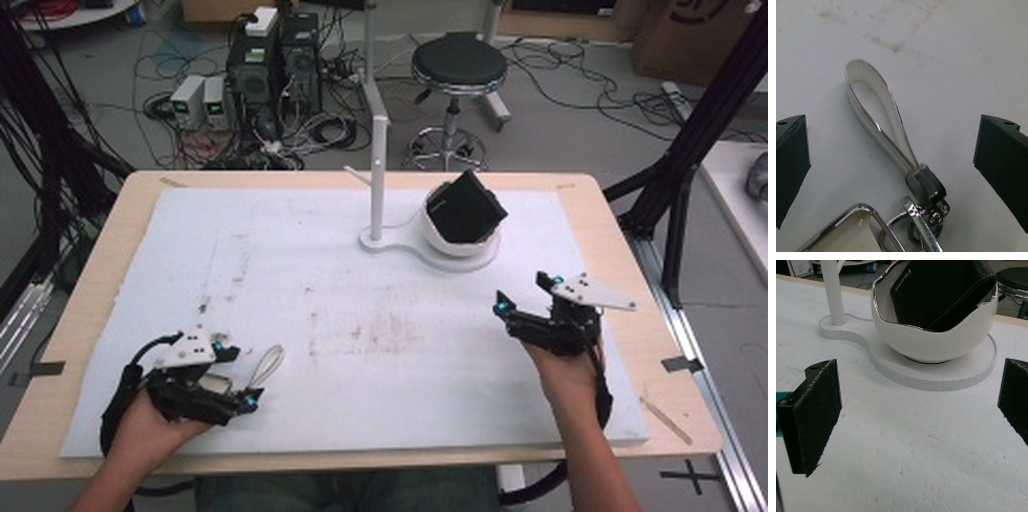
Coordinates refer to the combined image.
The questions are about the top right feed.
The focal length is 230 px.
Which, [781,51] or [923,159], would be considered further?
[781,51]

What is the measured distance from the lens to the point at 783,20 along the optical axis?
17.0 cm

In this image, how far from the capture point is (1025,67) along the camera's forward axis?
0.610ft

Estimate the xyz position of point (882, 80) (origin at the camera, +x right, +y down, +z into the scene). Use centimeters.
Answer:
(-1.2, -2.8, 13.9)

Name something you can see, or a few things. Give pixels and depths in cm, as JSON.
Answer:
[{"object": "keychain", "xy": [896, 157], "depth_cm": 11.9}]

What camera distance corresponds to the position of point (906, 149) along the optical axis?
0.401ft

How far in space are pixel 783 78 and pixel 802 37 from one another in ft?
0.141

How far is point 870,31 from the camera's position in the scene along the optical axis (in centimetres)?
17.9

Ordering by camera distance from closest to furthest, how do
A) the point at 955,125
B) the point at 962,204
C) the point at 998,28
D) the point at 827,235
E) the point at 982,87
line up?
the point at 827,235 < the point at 962,204 < the point at 955,125 < the point at 982,87 < the point at 998,28

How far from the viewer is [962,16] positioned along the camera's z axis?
211mm

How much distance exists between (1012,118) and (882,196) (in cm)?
9.9

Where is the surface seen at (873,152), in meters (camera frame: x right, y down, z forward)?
(-0.016, 0.015, 0.124)

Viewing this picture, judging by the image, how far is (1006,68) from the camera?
0.182 metres

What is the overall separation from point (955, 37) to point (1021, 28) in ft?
0.213

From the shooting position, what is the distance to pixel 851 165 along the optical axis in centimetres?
11.8

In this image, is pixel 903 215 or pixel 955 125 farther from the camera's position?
pixel 955 125

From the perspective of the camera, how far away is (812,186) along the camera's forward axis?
10.7 cm

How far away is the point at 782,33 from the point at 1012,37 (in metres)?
0.188
